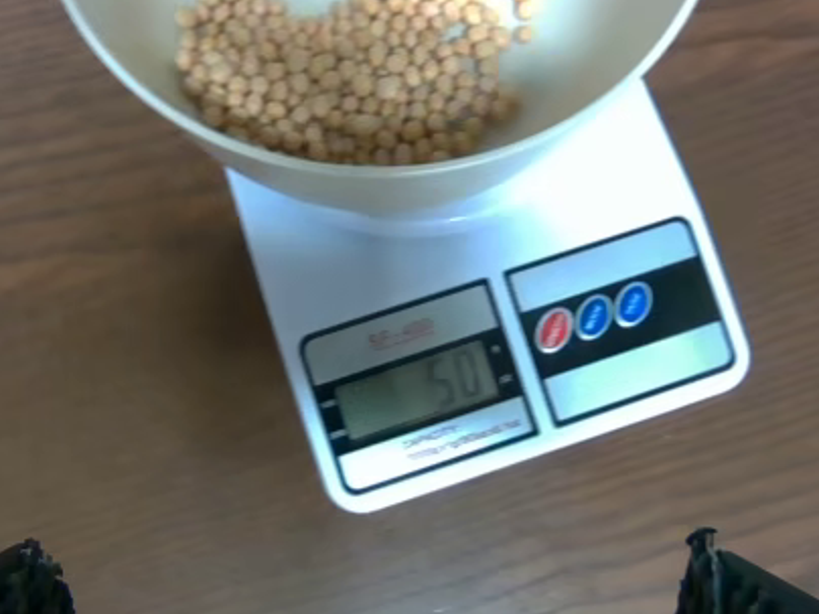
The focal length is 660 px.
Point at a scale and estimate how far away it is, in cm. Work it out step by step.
Location: (501, 325)
Opposite edges: (281, 348), (699, 213)
Apparent size = √((699 − 281)² + (348 − 213)²) = 439 px
True size ≈ 15.0 cm
Distance from the camera = focal length × true size ÷ apparent size = 660 × 15.0 ÷ 439 = 22.6 cm
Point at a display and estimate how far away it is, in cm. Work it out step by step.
Location: (438, 384)
Opposite edges: (343, 417), (490, 368)
Apparent size = √((490 − 343)² + (417 − 368)²) = 155 px
True size ≈ 5.1 cm
Distance from the camera = focal length × true size ÷ apparent size = 660 × 5.1 ÷ 155 = 21.7 cm
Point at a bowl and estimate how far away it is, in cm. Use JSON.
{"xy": [605, 29], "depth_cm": 20.3}
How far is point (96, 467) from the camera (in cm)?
23.3
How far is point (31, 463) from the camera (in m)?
0.234
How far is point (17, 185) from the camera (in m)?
0.252
